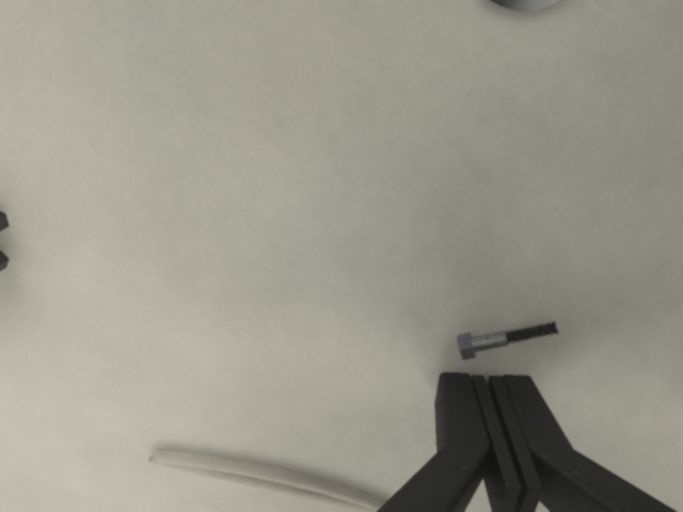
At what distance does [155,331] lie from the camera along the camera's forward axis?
4.35 inches

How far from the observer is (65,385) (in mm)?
125

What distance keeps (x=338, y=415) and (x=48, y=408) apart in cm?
8.0

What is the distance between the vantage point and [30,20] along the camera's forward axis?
8.0 centimetres

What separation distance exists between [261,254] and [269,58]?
36 millimetres

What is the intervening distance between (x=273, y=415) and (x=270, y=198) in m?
0.057

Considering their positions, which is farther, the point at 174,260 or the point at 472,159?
the point at 174,260

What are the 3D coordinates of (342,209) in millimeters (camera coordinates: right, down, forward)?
(0, -8, 88)

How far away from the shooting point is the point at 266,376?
0.112 m

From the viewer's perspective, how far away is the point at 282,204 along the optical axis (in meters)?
0.089

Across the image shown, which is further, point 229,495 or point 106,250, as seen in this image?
point 229,495

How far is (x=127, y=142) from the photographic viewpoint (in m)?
0.088

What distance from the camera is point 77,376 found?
123 mm

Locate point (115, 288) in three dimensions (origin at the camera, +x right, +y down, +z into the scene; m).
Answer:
(-0.049, 0.007, 0.106)

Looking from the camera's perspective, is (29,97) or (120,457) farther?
(120,457)

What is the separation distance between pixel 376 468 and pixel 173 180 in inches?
3.32

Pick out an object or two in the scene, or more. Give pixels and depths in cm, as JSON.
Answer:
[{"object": "bolt", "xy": [501, 338], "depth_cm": 9.2}]

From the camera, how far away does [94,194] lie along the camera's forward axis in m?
0.095
